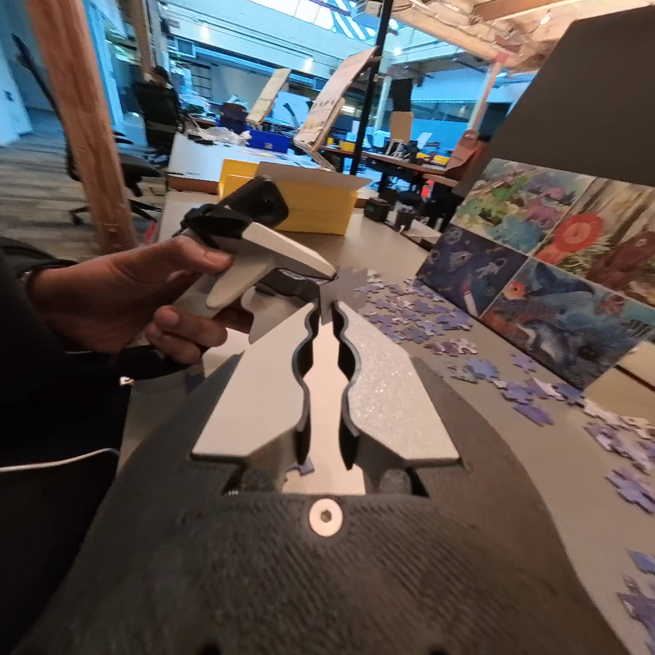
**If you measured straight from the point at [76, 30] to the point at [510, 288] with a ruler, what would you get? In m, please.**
2.050 meters

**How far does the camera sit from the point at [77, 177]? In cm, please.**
180.6 centimeters

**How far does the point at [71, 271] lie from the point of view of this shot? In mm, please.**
175 millimeters

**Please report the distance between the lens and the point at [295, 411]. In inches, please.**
2.9 inches

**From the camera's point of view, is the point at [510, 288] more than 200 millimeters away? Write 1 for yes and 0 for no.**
1

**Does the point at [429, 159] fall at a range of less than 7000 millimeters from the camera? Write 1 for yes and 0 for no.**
1

